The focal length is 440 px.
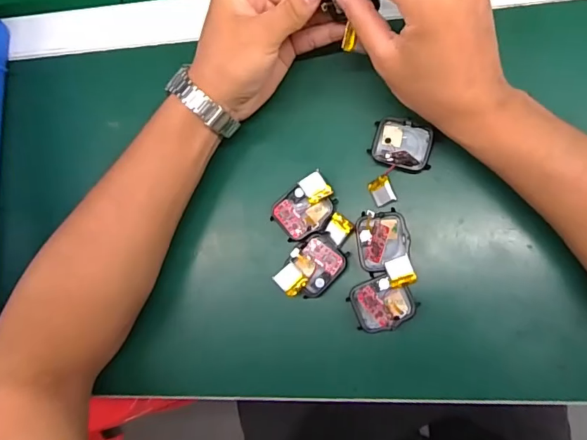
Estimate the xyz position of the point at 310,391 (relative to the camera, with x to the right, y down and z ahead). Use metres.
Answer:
(0.014, 0.134, 0.346)

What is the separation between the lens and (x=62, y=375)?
31.3cm

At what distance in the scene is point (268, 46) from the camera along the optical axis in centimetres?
30.7

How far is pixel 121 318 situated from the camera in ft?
1.123

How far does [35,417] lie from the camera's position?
11.53 inches

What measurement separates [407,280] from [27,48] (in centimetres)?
40.1

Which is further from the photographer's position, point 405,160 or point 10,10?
point 10,10

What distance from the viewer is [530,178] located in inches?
10.51

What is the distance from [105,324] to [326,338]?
162 millimetres

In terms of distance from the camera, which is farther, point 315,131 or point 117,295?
point 315,131

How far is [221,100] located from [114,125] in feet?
0.427

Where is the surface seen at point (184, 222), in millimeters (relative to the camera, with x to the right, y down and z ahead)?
(-87, 2, 367)

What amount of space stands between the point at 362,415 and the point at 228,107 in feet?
1.150

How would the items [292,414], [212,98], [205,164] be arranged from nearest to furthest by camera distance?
1. [212,98]
2. [205,164]
3. [292,414]

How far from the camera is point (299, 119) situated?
362 mm

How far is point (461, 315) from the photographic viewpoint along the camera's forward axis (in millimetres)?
320

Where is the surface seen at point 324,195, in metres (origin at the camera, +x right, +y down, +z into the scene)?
(0.024, -0.019, 0.339)

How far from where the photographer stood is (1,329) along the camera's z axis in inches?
12.52

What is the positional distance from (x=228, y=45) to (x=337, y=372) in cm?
25.1

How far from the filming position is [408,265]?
1.043ft

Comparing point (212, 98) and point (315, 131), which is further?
point (315, 131)

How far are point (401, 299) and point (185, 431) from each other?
102.2 centimetres

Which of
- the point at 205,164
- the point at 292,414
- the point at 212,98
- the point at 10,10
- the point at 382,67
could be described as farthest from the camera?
the point at 292,414
